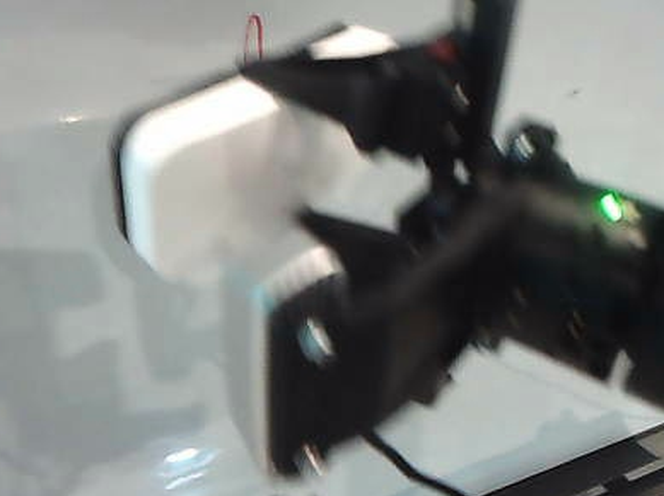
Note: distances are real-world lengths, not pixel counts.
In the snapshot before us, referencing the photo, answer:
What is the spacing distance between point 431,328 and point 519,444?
61.3 cm

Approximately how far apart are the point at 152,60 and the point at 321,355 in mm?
211

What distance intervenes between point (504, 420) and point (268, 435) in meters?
0.572

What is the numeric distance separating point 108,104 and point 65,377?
0.170m

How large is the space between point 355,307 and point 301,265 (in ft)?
0.056

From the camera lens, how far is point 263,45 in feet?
1.209

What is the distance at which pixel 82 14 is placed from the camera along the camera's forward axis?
1.065 feet

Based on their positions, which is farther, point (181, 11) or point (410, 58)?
point (181, 11)

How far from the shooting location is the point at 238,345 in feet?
0.642

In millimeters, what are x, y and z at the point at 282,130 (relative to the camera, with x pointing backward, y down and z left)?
(-269, -41, 17)

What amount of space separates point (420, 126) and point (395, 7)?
18.1cm

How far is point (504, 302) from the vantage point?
234 millimetres

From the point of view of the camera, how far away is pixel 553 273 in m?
0.220

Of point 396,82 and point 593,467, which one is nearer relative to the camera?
point 396,82

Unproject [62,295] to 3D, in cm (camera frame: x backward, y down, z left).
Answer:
(-40.8, 2.4, 13.8)

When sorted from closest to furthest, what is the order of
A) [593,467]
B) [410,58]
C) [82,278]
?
1. [410,58]
2. [82,278]
3. [593,467]

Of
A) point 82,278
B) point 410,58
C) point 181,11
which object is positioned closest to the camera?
point 410,58

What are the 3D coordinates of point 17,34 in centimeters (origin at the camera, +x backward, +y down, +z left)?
(-31.9, -8.7, 12.7)

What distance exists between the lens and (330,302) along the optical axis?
187mm

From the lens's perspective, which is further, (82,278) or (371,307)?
(82,278)

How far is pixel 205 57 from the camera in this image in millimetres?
359

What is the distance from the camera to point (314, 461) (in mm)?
208

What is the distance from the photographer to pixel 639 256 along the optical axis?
0.210 meters
